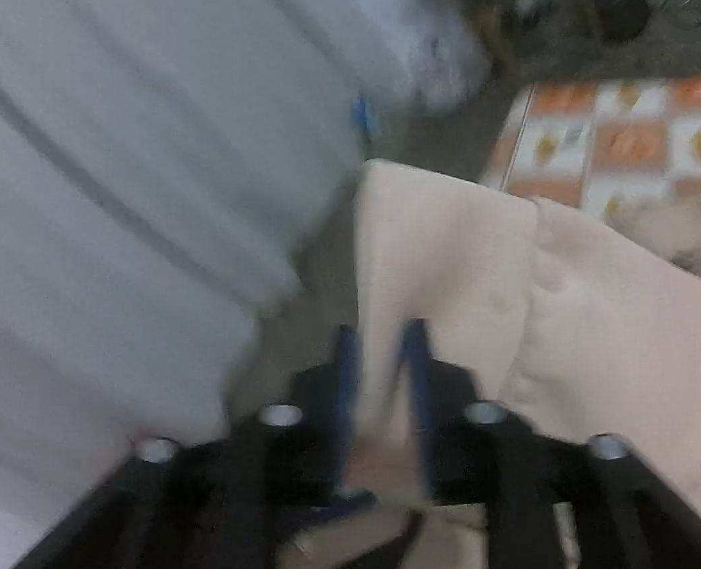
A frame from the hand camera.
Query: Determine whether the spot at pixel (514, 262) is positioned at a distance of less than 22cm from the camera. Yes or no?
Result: yes
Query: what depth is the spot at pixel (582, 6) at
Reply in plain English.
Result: Close to 96.8cm.
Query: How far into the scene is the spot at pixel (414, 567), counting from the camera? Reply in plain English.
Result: It's about 28.5cm away.
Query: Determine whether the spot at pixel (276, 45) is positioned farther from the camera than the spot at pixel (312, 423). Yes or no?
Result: yes
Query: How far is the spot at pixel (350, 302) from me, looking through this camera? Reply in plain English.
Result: Close to 128.5cm.
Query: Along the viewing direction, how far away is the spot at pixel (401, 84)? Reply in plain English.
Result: Depth: 157.0cm.
